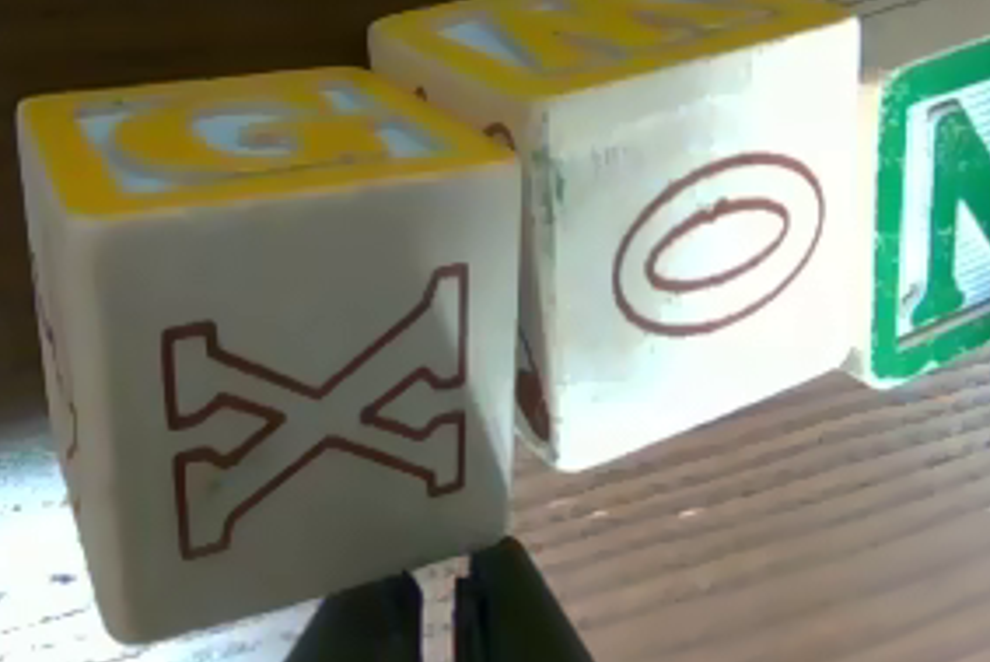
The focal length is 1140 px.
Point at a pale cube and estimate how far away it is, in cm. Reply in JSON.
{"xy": [271, 211], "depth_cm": 6.8}
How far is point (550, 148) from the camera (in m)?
0.08
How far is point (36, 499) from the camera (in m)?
0.10
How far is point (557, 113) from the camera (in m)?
0.08
